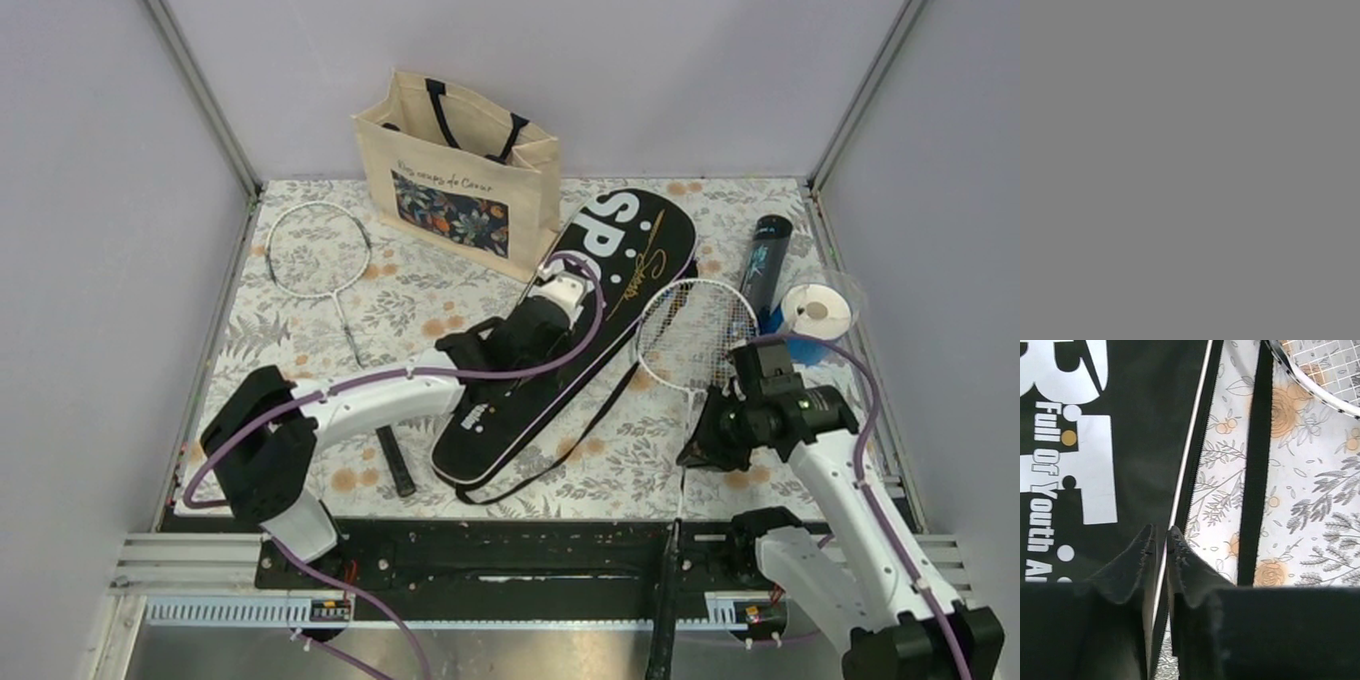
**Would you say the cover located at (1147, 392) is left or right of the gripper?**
left

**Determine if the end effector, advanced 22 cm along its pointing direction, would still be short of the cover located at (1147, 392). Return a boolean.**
false

